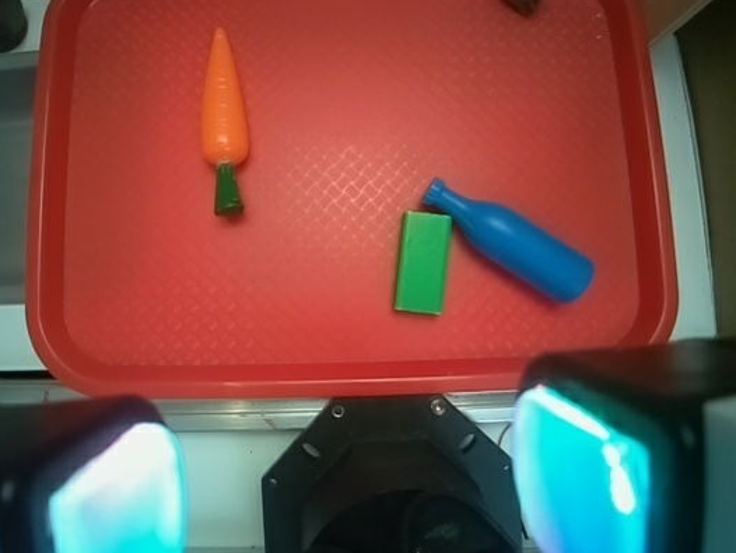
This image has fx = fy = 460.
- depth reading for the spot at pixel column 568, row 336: 29.7 centimetres
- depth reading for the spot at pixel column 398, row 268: 28.6 centimetres
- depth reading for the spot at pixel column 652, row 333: 29.0 centimetres
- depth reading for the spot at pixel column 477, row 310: 29.5 centimetres
